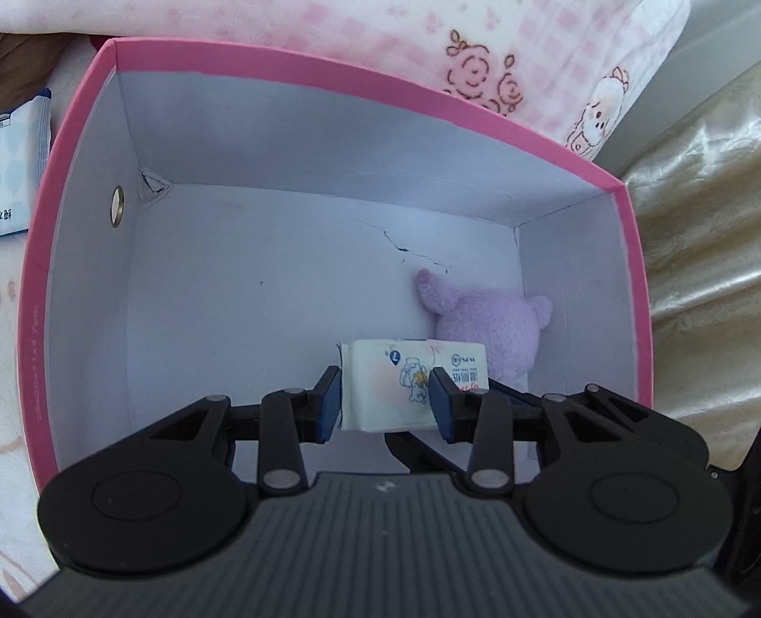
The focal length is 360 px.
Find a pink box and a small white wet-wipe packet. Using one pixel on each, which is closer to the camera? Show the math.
Pink box: at (289, 189), depth ≈ 19.9 cm
Small white wet-wipe packet: at (386, 374), depth ≈ 15.0 cm
Comparison: 15.0 < 19.9
Closer to the camera: small white wet-wipe packet
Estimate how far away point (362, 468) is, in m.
0.192
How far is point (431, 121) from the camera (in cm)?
13.8
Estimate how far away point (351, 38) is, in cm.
17.5
